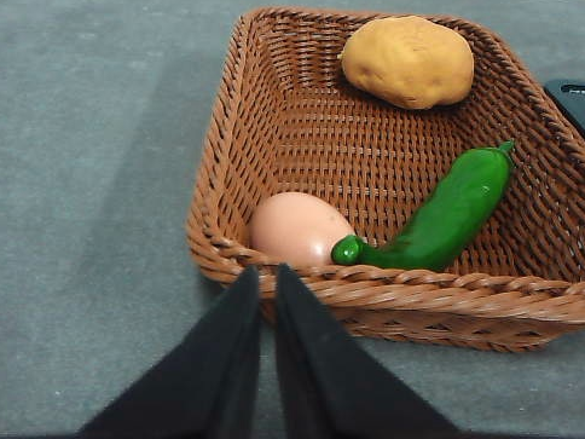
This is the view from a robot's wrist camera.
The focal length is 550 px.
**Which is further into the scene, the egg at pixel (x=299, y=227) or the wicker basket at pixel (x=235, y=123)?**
the wicker basket

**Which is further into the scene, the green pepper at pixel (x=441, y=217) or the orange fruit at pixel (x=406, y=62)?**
the orange fruit

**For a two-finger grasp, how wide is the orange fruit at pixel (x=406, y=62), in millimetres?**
approximately 64 mm

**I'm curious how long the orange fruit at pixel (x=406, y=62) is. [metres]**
approximately 0.092 m

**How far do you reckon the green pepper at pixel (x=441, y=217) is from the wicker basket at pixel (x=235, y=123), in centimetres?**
approximately 11.3 cm

